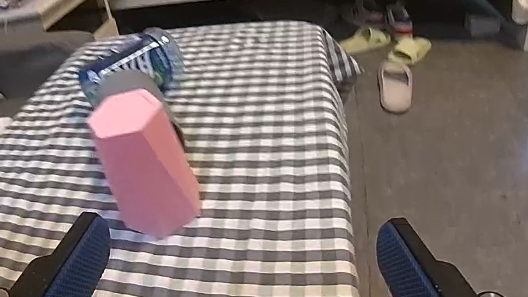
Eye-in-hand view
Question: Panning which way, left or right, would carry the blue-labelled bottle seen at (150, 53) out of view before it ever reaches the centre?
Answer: Right.

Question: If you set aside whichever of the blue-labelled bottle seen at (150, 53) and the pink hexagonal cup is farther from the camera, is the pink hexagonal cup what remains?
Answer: Yes.

